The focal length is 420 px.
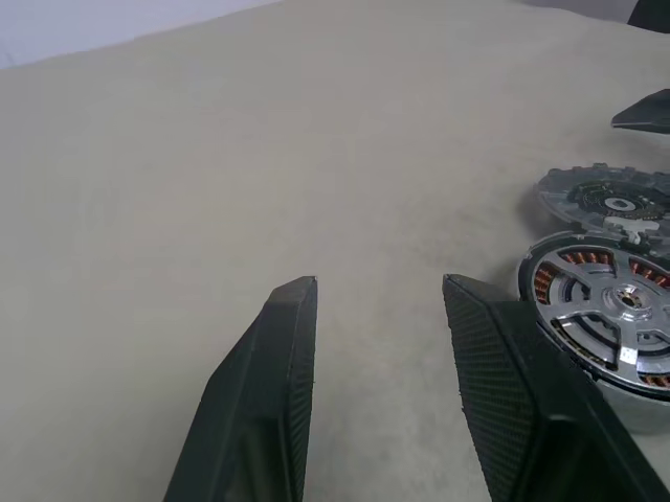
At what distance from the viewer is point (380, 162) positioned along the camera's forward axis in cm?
28.2

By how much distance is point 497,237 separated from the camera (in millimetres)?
227

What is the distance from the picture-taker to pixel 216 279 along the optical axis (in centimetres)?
21.0

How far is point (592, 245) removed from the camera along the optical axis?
182 millimetres

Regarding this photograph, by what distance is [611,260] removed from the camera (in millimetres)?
176

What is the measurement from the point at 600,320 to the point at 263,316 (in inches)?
5.48

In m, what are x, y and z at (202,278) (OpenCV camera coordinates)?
(-0.067, 0.013, 0.211)

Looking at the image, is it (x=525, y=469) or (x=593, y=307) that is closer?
(x=525, y=469)

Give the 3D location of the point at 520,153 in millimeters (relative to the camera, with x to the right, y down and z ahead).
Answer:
(129, -70, 284)

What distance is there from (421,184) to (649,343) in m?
0.151

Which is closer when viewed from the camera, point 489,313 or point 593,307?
point 489,313

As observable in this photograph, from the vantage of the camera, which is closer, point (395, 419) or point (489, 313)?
point (489, 313)

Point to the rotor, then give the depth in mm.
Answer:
[617, 310], 155 mm

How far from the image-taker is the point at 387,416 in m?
0.158

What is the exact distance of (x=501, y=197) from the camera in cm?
25.2

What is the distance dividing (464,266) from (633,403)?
9.4 cm

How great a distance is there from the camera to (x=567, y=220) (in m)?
0.206

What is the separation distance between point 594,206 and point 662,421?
0.356ft
